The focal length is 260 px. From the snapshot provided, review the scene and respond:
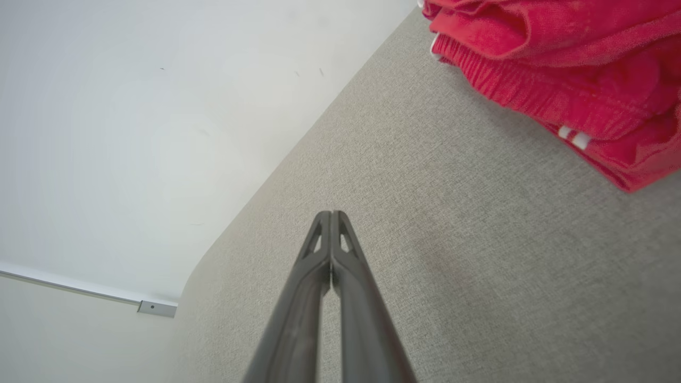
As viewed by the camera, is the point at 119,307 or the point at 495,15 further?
the point at 119,307

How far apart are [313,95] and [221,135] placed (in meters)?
0.226

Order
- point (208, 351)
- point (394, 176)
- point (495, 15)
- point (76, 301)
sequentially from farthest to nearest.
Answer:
point (76, 301) → point (208, 351) → point (394, 176) → point (495, 15)

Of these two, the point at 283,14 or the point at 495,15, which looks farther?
the point at 283,14

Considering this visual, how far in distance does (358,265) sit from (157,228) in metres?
0.868

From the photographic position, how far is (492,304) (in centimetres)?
12.3

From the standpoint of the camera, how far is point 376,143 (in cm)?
23.6

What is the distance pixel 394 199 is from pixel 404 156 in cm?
3.5

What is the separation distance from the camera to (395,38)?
31.8 centimetres

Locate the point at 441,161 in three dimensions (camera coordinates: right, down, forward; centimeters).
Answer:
(6.8, -1.9, 17.3)

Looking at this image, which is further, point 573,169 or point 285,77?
point 285,77

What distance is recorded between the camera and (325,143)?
32.1cm

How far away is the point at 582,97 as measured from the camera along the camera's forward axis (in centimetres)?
9.6

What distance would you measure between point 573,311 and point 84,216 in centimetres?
96.4

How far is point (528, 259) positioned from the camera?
0.119 m

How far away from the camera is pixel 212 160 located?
2.032 ft

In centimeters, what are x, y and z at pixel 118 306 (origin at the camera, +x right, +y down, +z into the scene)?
(-68.9, 36.1, 78.8)

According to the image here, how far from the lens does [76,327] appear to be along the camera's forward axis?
2.187ft

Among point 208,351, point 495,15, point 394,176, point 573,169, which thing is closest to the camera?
point 495,15

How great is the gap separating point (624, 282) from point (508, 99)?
0.273ft

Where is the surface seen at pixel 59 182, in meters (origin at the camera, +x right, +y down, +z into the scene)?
(-0.680, -0.019, 0.603)

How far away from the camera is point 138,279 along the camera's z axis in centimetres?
89.5

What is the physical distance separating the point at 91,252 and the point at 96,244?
1.87 inches
